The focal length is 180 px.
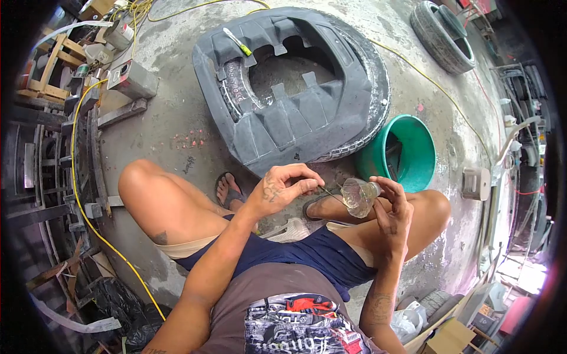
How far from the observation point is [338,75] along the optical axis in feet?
1.44

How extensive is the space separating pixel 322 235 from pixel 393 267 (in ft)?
0.72

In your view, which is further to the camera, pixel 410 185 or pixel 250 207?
pixel 410 185

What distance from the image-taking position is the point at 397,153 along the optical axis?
0.66 metres

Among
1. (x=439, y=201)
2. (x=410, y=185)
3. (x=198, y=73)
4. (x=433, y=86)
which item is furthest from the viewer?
(x=433, y=86)

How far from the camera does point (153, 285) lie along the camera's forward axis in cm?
70.5

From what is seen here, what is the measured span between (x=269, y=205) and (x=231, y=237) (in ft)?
0.31

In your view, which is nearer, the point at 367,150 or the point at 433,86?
the point at 367,150

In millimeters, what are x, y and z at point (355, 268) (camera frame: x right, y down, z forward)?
(176, 219, 363)

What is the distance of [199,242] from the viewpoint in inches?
13.22

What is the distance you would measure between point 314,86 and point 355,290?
940 mm

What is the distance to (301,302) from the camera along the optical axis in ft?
0.84

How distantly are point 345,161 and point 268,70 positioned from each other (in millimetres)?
518

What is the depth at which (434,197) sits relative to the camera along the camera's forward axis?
29.9cm

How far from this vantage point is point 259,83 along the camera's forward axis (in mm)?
687

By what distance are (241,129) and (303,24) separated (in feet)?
1.30

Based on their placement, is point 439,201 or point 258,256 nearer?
point 439,201

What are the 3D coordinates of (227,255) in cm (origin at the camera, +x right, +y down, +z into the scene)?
(-9.9, 14.7, 30.3)

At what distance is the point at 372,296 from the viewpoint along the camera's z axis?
11.82 inches

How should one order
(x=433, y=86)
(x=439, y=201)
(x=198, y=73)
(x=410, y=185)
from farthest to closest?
(x=433, y=86), (x=410, y=185), (x=198, y=73), (x=439, y=201)

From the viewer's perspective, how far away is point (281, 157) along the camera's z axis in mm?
461

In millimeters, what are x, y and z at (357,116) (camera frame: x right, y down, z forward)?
(215, -168, 464)

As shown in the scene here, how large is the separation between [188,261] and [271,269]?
19.2cm
